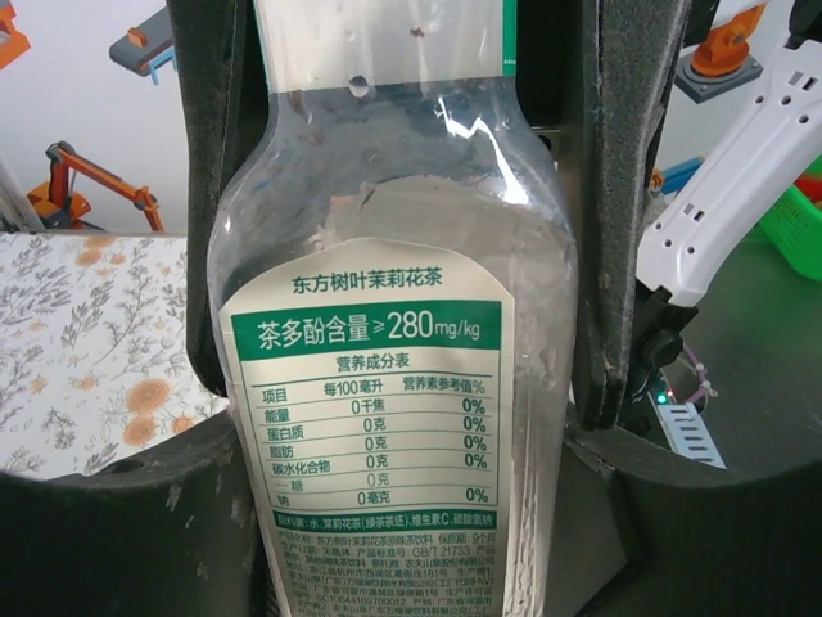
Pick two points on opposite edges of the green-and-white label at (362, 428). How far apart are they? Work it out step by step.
Real span ≈ 4.2 cm
Edge pixels: (242, 428), (510, 428)
Span in pixels = 510 - 242 = 268 px
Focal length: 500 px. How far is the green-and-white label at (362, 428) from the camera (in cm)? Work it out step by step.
Depth = focal length * real span / span in pixels = 500 * 4.2 / 268 = 7.8 cm
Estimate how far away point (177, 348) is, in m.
0.544
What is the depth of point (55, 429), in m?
0.468
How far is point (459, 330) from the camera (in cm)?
7.4
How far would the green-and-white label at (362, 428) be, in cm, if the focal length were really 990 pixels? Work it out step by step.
Depth = focal length * real span / span in pixels = 990 * 4.2 / 268 = 15.5 cm
